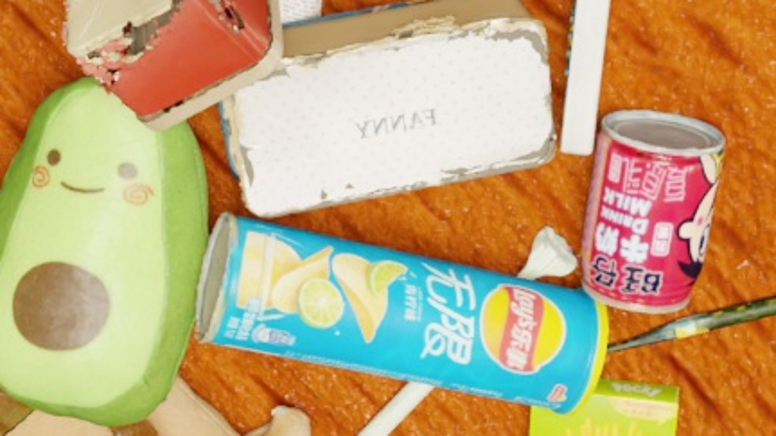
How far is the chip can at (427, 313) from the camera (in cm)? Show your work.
Edges: (201, 274), (604, 359)
Physical span across the view: about 21.9 cm
Apparent span = sqrt((604 - 201)^2 + (359 - 274)^2) = 412 px
Focal length: about 1650 px
Depth = focal length * physical span / apparent span = 1650 * 21.9 / 412 = 87.7 cm
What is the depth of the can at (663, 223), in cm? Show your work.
Edges: (666, 113), (633, 312)
Physical span across the view: about 10.7 cm
Apparent span = sqrt((666 - 633)^2 + (312 - 113)^2) = 202 px
Depth = focal length * physical span / apparent span = 1650 * 10.7 / 202 = 87.4 cm
